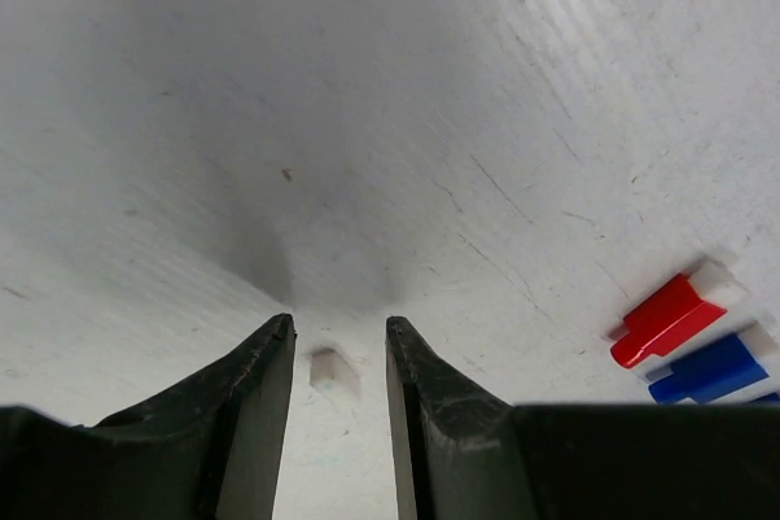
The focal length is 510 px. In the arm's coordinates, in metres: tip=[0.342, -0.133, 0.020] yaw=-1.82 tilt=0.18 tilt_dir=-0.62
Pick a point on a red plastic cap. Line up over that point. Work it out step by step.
Red plastic cap: at (674, 313)
Going straight down, the gripper lands at: (336, 301)
Error right in the image ≈ 0.099 m
Error up in the image ≈ 0.003 m
Image right, in the arm's axes = (cos(yaw), sin(yaw)) = (cos(-1.82), sin(-1.82)) = (-0.247, -0.969)
Image up, in the arm's axes = (-sin(yaw), cos(yaw)) = (0.969, -0.247)
Move = error right × image right + error up × image up = 0.099 × (-0.247, -0.969) + 0.003 × (0.969, -0.247) = (-0.022, -0.097) m
Target = tip + move = (0.342, -0.133) + (-0.022, -0.097) = (0.320, -0.230) m
Length of the move = √((-0.022)² + (-0.097)²) = 0.099 m
Lined up to begin with (within 0.02 m)? 0.099 ≥ 0.02, so no
